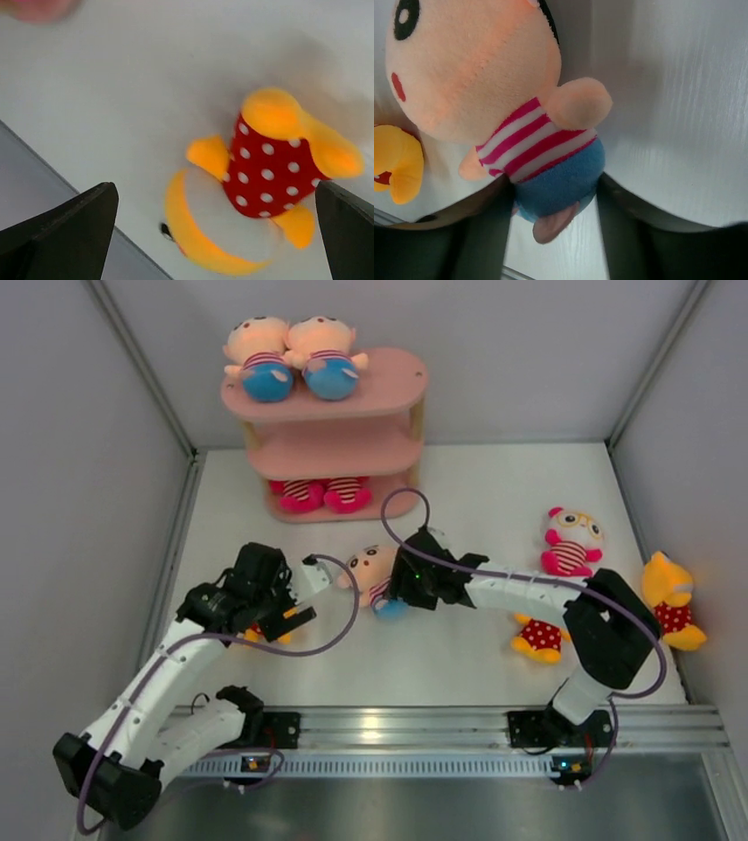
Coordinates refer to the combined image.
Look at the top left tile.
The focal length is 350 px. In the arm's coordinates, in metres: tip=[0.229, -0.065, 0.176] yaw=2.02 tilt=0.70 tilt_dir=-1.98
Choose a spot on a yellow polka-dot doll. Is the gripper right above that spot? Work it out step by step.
Yellow polka-dot doll: at (266, 174)
Where the gripper would land: (294, 123)
Error right in the image ≈ -0.018 m
Error up in the image ≈ -0.042 m
Image right, in the arm's axes = (cos(yaw), sin(yaw)) = (cos(2.02), sin(2.02)) = (-0.434, 0.901)
Image up, in the arm's axes = (-sin(yaw), cos(yaw)) = (-0.901, -0.434)
Move = error right · image right + error up · image up = -0.018 · (-0.434, 0.901) + (-0.042) · (-0.901, -0.434) = (0.046, 0.002) m
New position = tip + move = (0.229, -0.065) + (0.046, 0.002) = (0.275, -0.063) m
Distance to move = √(0.046² + 0.002²) = 0.046 m
Lined up (within 0.02 m)? 0.046 ≥ 0.02, so no
